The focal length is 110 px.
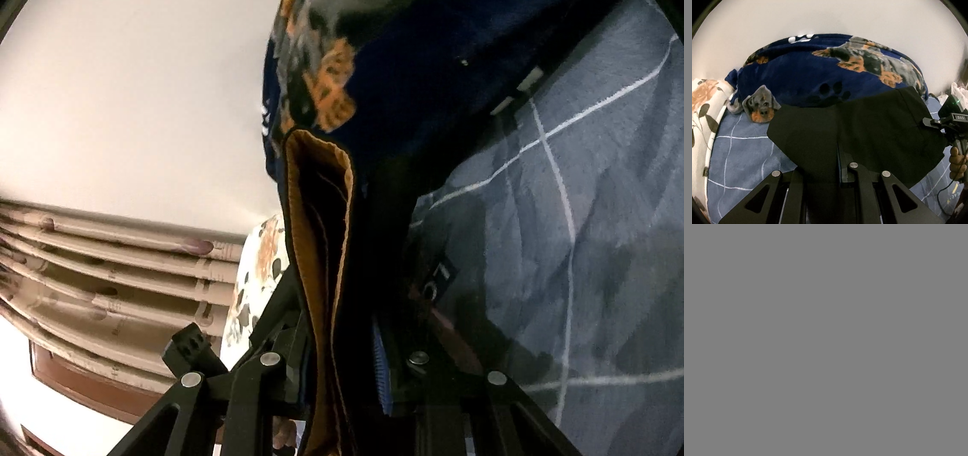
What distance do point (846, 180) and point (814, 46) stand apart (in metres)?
0.271

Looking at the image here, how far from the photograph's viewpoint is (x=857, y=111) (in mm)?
183

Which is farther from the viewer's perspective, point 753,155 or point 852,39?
point 852,39

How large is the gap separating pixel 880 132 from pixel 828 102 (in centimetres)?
11.7

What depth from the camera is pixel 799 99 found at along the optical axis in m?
0.204

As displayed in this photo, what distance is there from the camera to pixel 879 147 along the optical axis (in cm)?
14.9

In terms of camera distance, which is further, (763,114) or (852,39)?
(852,39)

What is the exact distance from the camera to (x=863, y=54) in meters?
0.234

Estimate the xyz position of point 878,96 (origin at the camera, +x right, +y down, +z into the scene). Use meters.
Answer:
(0.101, -0.042, 0.203)

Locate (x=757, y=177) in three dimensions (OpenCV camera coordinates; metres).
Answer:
(-0.131, 0.111, 0.135)

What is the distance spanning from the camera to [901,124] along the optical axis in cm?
16.9

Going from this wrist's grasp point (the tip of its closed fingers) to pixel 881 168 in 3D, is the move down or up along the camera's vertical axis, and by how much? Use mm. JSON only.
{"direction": "down", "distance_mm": 40}

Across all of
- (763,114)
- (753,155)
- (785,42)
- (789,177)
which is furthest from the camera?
(785,42)

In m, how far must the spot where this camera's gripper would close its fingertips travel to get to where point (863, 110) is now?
0.093

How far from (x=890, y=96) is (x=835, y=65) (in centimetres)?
13.6

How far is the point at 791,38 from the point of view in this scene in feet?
0.782

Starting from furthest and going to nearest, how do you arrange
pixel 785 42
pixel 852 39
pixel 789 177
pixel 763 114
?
pixel 852 39 > pixel 785 42 > pixel 763 114 > pixel 789 177

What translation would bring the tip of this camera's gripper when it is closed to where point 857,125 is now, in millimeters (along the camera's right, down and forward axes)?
(45, -20, 39)

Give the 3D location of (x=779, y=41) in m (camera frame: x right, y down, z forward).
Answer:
(-0.154, -0.227, 0.234)

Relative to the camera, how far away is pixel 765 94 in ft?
0.615

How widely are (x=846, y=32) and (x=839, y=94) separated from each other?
0.788 feet

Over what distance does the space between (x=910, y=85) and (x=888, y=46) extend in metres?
0.197

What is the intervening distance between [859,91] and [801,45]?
0.189 metres

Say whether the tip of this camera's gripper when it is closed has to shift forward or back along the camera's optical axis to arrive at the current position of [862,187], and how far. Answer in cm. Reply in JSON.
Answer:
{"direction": "back", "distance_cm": 7.5}

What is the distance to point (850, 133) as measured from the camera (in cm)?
16.0

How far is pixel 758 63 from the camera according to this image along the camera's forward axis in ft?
0.770

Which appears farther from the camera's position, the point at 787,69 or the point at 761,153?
the point at 787,69
